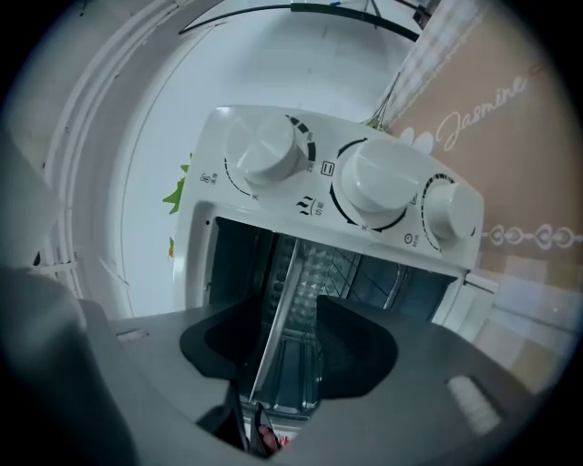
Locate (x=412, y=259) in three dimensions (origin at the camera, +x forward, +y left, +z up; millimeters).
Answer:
(70, -79, -20)

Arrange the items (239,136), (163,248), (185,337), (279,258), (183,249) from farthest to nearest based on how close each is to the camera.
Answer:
(163,248), (279,258), (183,249), (239,136), (185,337)

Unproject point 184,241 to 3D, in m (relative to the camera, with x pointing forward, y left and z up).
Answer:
(0.079, 0.070, -0.009)

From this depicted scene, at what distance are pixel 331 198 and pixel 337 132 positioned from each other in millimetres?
40

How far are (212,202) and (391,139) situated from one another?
11.6 centimetres

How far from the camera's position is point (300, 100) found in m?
0.441

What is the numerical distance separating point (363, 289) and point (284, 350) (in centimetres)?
24.5

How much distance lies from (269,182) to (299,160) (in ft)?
0.066

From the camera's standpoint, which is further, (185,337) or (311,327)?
(311,327)

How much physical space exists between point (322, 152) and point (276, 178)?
0.029 m

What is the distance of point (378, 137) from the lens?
65 millimetres

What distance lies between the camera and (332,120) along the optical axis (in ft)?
0.219

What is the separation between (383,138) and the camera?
0.065 metres

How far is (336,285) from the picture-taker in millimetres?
319

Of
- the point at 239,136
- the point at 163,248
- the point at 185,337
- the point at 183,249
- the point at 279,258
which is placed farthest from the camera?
the point at 163,248

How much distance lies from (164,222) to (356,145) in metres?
0.813

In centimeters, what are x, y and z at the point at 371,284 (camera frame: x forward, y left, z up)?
(21.4, -14.6, -9.9)

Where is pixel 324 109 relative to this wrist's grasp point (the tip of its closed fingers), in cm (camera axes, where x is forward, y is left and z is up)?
(32.9, -14.8, 52.5)

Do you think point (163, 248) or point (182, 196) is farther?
point (163, 248)

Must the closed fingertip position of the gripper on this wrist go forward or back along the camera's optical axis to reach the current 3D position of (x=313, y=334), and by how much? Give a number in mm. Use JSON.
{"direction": "forward", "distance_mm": 228}

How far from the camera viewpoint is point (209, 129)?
72 mm

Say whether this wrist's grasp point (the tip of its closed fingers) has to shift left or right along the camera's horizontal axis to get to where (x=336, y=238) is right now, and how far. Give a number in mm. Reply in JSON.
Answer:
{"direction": "right", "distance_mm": 33}

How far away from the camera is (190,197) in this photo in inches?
3.00

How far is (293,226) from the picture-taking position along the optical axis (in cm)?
7.4

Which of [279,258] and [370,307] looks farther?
[279,258]

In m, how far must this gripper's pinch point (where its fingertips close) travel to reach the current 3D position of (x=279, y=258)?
0.216

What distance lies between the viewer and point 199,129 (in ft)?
1.609
